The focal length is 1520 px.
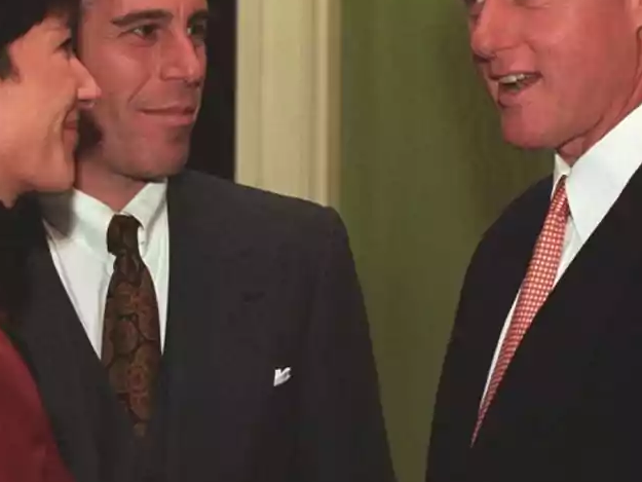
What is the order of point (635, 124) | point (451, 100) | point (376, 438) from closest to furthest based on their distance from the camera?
point (635, 124)
point (376, 438)
point (451, 100)

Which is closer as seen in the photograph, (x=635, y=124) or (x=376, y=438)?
(x=635, y=124)

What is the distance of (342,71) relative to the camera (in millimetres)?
2618

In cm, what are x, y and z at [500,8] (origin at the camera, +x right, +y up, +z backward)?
(18, 23, -153)

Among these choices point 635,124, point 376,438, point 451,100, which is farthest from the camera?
point 451,100

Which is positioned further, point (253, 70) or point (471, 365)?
point (253, 70)

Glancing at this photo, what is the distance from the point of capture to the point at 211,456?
1.71 m

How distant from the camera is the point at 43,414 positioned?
4.12ft

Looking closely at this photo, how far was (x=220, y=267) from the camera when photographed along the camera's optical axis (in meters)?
1.82

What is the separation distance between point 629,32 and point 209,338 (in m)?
0.61

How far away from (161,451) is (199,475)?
0.16 ft

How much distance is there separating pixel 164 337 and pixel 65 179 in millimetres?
382

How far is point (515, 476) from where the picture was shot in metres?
1.40

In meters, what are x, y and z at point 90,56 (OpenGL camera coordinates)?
(-0.28, 0.23, -1.86)

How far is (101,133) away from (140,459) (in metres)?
0.40

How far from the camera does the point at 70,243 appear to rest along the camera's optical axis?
5.98 feet

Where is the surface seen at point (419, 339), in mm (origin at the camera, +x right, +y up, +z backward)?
(170, -170, -2626)

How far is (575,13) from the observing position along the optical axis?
149cm

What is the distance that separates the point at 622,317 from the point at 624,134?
8.4 inches

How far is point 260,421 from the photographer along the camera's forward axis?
5.76ft

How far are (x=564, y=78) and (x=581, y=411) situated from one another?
339 mm

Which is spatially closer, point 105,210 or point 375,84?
point 105,210

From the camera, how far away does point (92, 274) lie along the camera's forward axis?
1.80 metres
